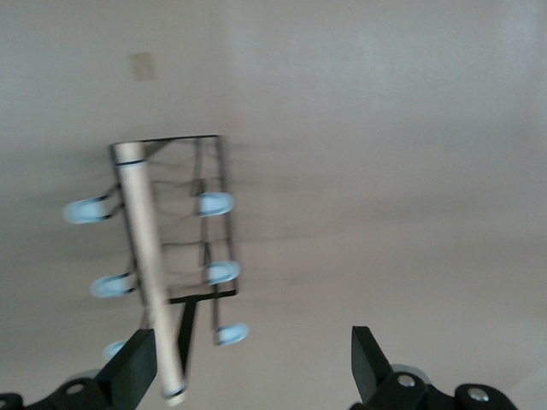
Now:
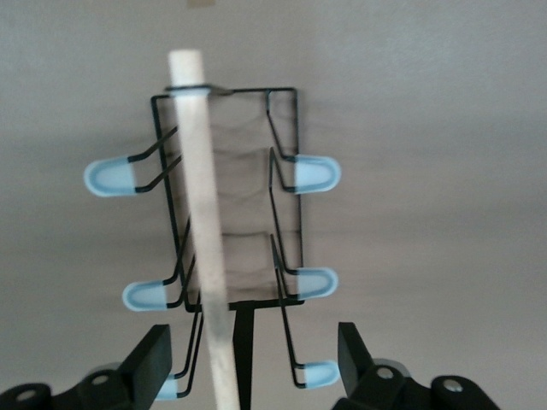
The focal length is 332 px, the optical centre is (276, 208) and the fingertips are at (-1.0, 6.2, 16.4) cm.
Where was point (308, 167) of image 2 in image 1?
[211, 200]
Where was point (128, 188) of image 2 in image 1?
[95, 217]
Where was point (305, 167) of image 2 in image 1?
[210, 200]
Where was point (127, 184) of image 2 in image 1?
[94, 215]
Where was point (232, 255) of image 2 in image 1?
[180, 260]
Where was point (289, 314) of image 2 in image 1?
[222, 302]
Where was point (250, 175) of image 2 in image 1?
[189, 199]
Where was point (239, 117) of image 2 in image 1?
[179, 156]
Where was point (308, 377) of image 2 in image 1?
[222, 337]
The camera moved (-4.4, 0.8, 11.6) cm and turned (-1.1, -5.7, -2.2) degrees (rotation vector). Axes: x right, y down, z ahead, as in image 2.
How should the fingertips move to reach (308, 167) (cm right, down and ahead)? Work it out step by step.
Match in image 1: (211, 200)
Lens distortion: small
Corrected for the turn = (211, 200) rotated by (1.1, 5.7, 2.2) degrees = (245, 192)
Shift in x = 245 - 308 = -63 px
Pixels from centre = 245 - 276 = -31 px
Depth = (focal length * move right - pixels from centre * move ahead) / shift = (332 * (-4.4) - (-31) * 11.6) / (-63) = (-1460.8 - (-359.6)) / (-63) = -1101.2 / (-63) = 17.5 cm
Right of the camera = (x - centre x) * depth / focal length = (308 - 276) * 17.5 / 332 = 1.7 cm
Down from the camera = (y - centre y) * depth / focal length = (167 - 208) * 17.5 / 332 = -2.2 cm
From the fingertips = (right, down, depth) - fingertips = (1.7, -2.2, 17.5) - (-1.0, 6.2, 16.4) = (2.7, -8.4, 1.1) cm
Between the fingers? no
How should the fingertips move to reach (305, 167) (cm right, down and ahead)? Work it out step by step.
Match in image 1: (210, 200)
Lens distortion: small
Corrected for the turn = (210, 200) rotated by (1.1, 5.7, 2.2) degrees = (244, 192)
Shift in x = 244 - 305 = -61 px
Pixels from centre = 244 - 276 = -32 px
Depth = (focal length * move right - pixels from centre * move ahead) / shift = (332 * (-4.4) - (-32) * 11.6) / (-61) = (-1460.8 - (-371.2)) / (-61) = -1089.6 / (-61) = 17.9 cm
Right of the camera = (x - centre x) * depth / focal length = (305 - 276) * 17.9 / 332 = 1.6 cm
Down from the camera = (y - centre y) * depth / focal length = (167 - 208) * 17.9 / 332 = -2.2 cm
From the fingertips = (right, down, depth) - fingertips = (1.6, -2.2, 17.9) - (-1.0, 6.2, 16.4) = (2.6, -8.4, 1.5) cm
Between the fingers? no
